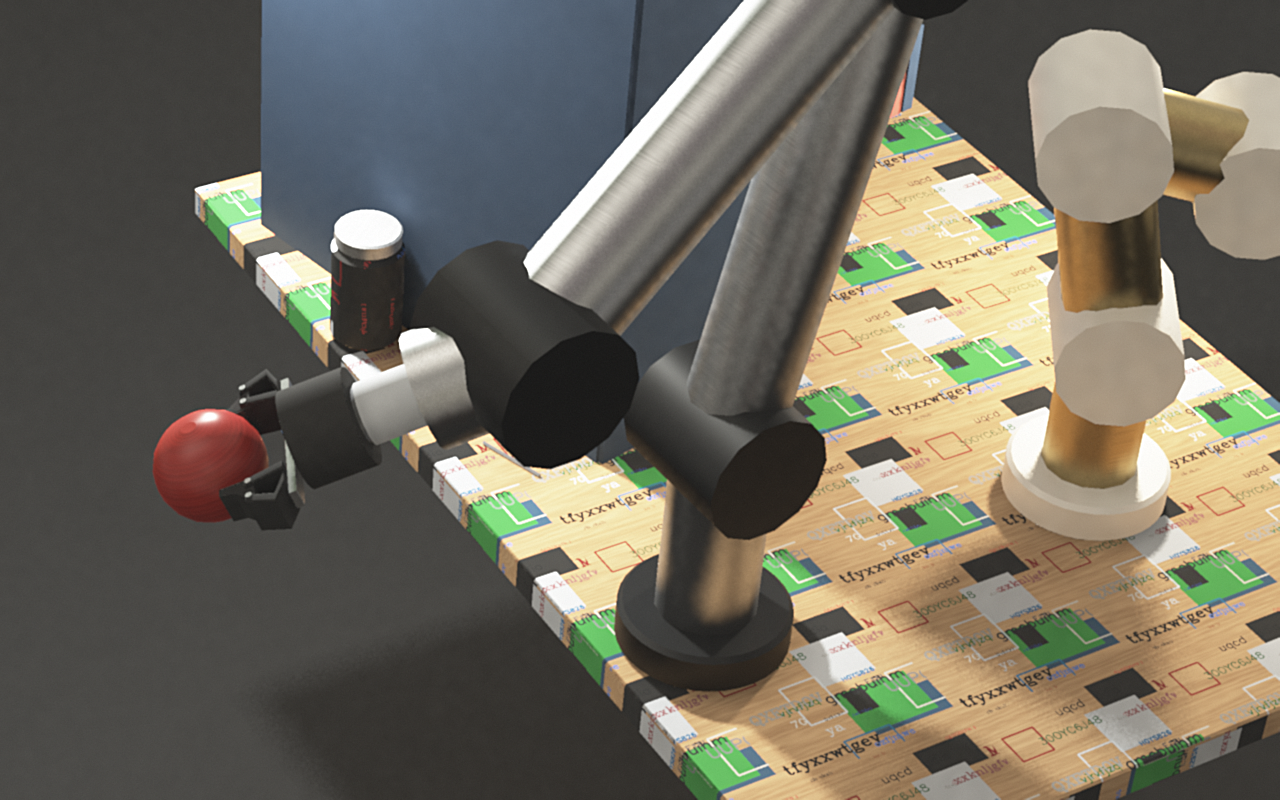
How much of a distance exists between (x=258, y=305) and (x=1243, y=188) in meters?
1.723

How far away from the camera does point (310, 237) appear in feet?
9.402

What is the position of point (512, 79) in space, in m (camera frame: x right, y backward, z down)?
(-0.101, -2.562, -0.254)

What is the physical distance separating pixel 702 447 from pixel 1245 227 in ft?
1.632

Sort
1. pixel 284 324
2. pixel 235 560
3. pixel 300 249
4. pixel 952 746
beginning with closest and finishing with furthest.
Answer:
pixel 952 746 → pixel 300 249 → pixel 235 560 → pixel 284 324

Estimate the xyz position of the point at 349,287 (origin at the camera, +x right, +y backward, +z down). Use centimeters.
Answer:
(-24.6, -273.5, -9.5)

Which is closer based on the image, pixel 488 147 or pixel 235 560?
pixel 488 147

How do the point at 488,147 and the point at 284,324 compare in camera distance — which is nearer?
the point at 488,147

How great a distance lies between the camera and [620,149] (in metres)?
2.118

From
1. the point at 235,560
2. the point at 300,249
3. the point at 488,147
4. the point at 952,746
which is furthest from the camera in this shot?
the point at 235,560

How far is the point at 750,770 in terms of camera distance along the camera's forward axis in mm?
2399

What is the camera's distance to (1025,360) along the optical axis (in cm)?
284.2

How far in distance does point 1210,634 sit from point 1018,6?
225.6 centimetres

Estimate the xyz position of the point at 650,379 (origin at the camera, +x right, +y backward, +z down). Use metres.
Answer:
(0.008, -2.392, -0.015)

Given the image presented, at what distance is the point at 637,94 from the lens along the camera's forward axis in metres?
2.464

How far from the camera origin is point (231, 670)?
11.246 ft

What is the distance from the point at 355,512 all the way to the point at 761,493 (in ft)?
4.435

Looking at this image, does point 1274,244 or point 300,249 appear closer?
point 1274,244

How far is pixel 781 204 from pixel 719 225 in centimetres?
36.3

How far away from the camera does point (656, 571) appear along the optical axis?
251.9 cm

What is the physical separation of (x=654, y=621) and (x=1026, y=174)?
77.99 inches

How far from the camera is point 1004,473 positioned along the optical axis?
2.683 metres

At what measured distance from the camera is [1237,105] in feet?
8.345
